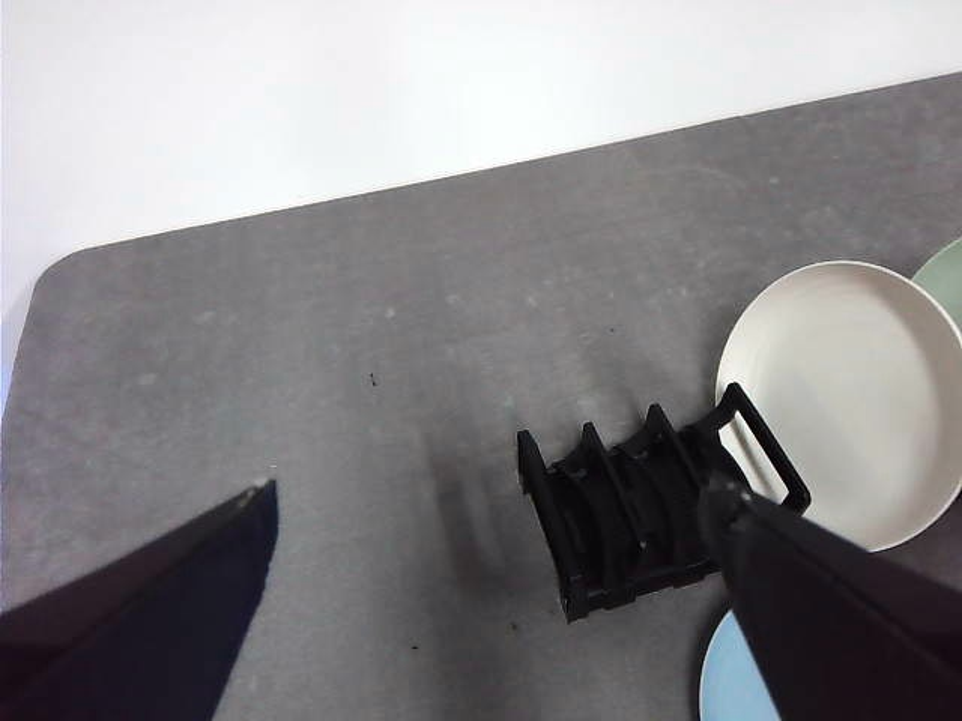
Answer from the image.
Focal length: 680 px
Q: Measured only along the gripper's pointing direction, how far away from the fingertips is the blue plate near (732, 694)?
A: 0.236 meters from the fingertips.
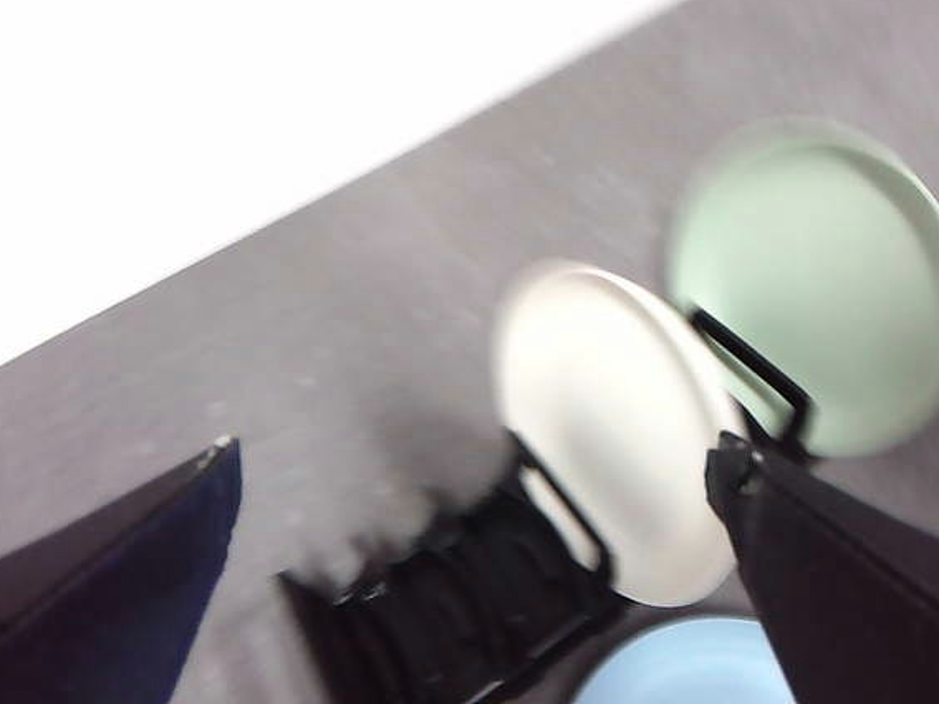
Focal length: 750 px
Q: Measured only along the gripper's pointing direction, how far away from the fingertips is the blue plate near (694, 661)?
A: 0.236 meters from the fingertips.
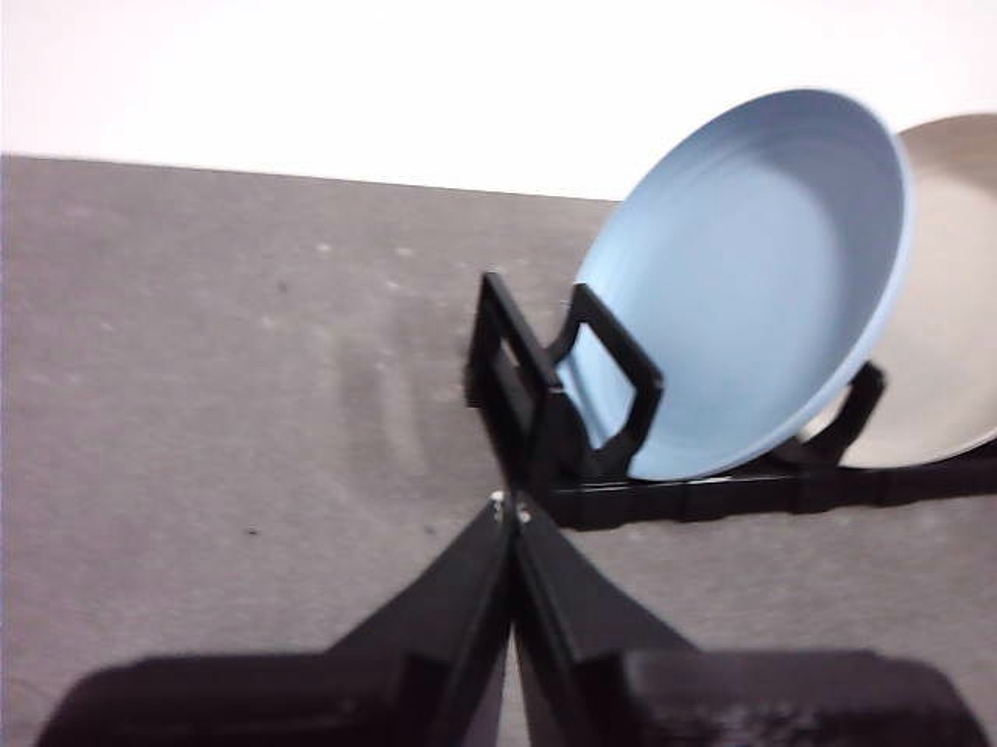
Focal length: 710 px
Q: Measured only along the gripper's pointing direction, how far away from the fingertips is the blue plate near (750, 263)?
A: 0.242 meters from the fingertips.
